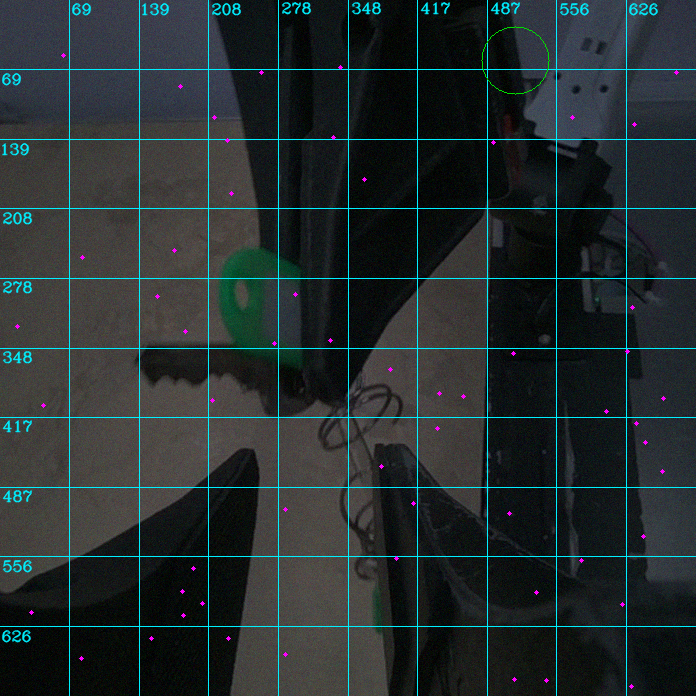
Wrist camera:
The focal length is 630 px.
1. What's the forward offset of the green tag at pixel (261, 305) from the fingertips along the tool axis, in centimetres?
About 1.4 centimetres
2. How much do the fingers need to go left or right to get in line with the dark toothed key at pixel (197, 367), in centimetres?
Left: 2.2 centimetres
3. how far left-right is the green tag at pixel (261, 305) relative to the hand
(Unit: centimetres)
Left: 1.2 centimetres
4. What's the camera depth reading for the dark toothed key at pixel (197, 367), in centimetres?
About 11.9 centimetres
